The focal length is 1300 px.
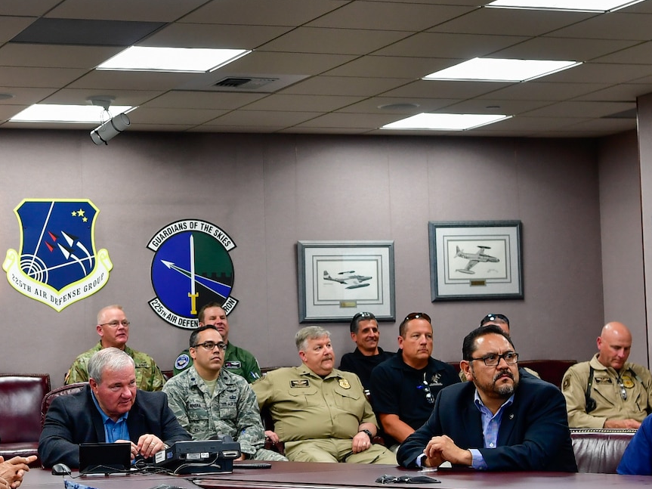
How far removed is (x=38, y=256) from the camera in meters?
10.2

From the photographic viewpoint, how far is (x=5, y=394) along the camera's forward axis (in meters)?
9.34

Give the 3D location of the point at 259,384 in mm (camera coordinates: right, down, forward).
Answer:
(-390, 818, 7616)

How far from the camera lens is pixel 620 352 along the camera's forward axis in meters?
8.68

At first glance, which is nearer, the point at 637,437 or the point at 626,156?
the point at 637,437

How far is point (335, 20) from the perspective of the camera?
24.3 ft

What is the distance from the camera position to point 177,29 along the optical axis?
24.4 ft

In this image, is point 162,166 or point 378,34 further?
point 162,166

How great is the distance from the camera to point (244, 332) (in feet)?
35.5

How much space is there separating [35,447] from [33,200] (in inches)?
92.6

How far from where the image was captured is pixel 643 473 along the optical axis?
4.79 meters

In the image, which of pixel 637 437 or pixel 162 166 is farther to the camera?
pixel 162 166

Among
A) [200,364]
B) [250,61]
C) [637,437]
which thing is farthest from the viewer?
[250,61]

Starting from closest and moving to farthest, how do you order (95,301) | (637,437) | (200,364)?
(637,437)
(200,364)
(95,301)

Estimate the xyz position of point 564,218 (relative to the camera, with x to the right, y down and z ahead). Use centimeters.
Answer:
(212, -23, 1203)

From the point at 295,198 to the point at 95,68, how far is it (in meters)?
3.25

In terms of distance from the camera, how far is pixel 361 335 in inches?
363

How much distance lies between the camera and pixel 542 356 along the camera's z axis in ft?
38.7

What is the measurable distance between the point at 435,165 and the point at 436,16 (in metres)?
4.25

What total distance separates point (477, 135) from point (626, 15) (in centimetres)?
410

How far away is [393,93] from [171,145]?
7.14 feet

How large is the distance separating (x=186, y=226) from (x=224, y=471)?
18.9 ft

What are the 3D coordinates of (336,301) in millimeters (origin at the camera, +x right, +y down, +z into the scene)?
(83, 480, 11113)
